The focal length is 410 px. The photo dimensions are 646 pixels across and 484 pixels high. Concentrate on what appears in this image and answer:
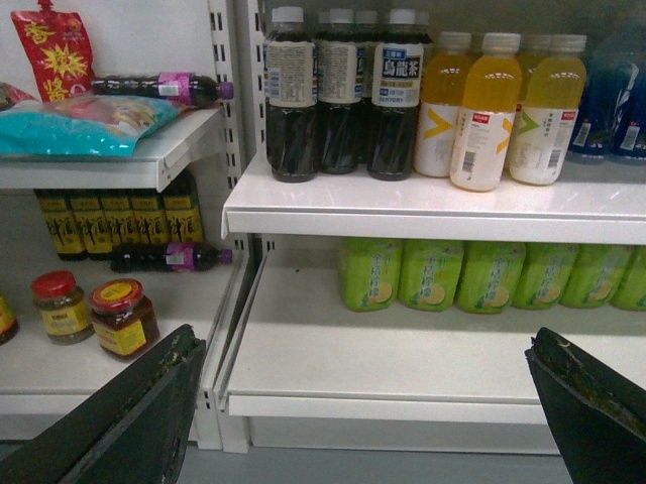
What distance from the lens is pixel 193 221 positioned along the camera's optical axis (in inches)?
32.89

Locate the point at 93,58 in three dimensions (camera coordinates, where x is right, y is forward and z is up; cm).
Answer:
(-41.5, 71.1, 33.6)

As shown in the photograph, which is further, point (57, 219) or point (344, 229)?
point (57, 219)

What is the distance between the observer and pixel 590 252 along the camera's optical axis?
678 millimetres

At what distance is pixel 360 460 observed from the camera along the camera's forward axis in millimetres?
681

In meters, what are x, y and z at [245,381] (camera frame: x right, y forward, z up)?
(-0.123, 0.595, -0.195)

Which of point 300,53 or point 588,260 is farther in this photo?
point 588,260

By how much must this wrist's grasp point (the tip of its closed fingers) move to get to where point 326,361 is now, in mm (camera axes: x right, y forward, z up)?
(-14, 529, -152)

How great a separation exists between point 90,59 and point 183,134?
297 mm

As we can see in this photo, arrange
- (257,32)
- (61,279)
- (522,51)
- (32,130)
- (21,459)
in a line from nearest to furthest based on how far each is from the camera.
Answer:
(21,459), (32,130), (522,51), (61,279), (257,32)

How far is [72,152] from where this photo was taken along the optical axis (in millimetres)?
420

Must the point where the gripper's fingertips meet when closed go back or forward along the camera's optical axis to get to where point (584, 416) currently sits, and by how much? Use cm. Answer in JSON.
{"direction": "back", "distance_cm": 2.0}

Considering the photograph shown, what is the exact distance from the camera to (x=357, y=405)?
22.51 inches

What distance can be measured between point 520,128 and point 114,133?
501mm

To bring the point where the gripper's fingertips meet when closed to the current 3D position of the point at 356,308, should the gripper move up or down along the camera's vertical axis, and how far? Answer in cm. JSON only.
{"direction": "down", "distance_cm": 8.2}

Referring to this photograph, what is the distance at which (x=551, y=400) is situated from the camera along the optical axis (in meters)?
0.090

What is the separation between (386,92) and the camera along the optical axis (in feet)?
1.685

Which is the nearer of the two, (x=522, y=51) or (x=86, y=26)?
(x=522, y=51)

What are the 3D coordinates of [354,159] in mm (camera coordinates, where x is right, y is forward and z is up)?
(36, 587, 130)

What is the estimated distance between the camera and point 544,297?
72.0 cm

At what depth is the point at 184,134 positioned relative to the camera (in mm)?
565

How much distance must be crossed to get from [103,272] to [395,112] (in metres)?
0.656

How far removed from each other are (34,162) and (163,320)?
339 millimetres

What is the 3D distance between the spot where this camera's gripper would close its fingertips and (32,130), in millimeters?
474

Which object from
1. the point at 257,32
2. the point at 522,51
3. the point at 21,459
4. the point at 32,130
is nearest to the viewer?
the point at 21,459

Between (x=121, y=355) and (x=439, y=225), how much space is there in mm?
500

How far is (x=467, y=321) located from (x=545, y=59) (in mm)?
417
